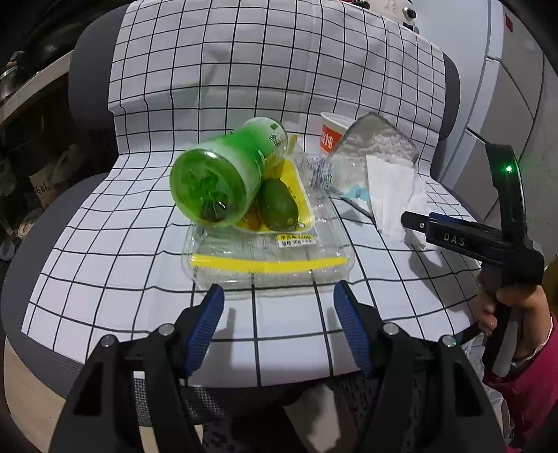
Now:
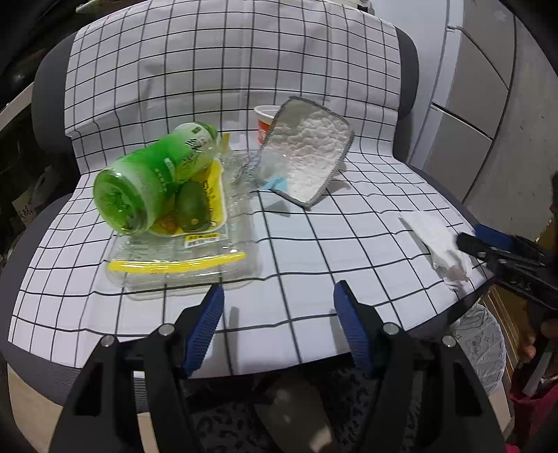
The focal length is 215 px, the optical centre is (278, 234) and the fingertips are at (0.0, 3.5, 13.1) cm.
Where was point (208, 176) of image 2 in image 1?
[280, 175]
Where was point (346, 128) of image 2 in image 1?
[411, 149]
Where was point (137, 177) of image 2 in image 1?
[240, 164]
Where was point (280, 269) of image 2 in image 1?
[367, 275]
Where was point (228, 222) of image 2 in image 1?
[316, 225]
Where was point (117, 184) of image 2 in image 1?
[215, 167]
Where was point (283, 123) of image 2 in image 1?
[356, 135]
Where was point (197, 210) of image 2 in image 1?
[292, 209]
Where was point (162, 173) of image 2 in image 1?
[259, 165]
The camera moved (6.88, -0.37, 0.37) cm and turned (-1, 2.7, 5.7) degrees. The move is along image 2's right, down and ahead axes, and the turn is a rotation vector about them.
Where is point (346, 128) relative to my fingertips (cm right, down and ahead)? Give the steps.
Match in image 1: (411, 149)
Lens distortion: too large to triangulate
Depth ≈ 22.6 cm
Right of the camera ≈ 8.2 cm
Down from the camera ≈ -12.7 cm
From the fingertips = (right, down, depth) − fingertips = (8.2, -12.7, 22.6) − (0.0, 3.5, 13.1) = (8.2, -16.2, 9.5) cm
Is that point where the fingertips would close? no
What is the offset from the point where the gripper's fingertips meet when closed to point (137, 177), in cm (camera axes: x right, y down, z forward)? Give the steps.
Match in image 1: (240, 164)
Lens distortion: too large to triangulate
Depth ≈ 13.1 cm
Right of the camera ≈ -10.5 cm
Down from the camera ≈ -4.3 cm
From the fingertips = (right, down, depth) − fingertips = (-10.5, -4.3, 13.1) − (0.0, 3.5, 13.1) = (-10.5, -7.8, 0.0) cm
Is that point where the fingertips would close? no
